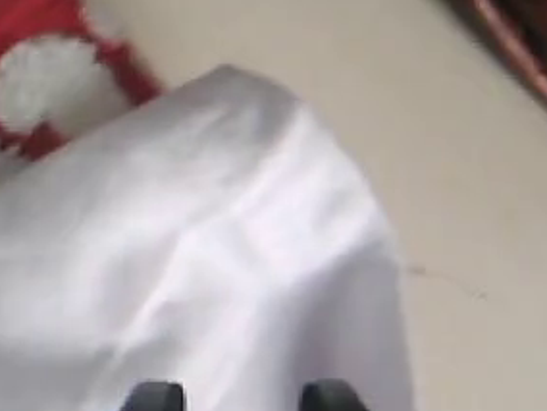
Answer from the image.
**How far does the camera sit from pixel x=328, y=236, in millimeters? Answer in JSON.**
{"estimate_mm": 172}

**Please report the distance between the lens and pixel x=78, y=60. In millimeters, please. Answer in JSON.**
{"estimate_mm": 166}

**How much distance separates the camera from pixel x=522, y=97, in millimeters? Answer in JSON.**
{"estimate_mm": 250}

**Depth comparison between pixel x=293, y=155 and pixel x=351, y=24: which is farther? Answer in JSON.**
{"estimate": "pixel x=351, y=24"}

**In three-dimensional space, how far apart are pixel x=328, y=236 and pixel x=522, y=97, in millimeters? Answer in JSON.**
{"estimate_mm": 101}

**So how far away from us is pixel x=27, y=249 in this picture, in millimeters? Answer in JSON.**
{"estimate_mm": 149}

**Report the depth value at pixel x=145, y=410. In millimeters, please. Answer in JSON.**
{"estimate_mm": 105}

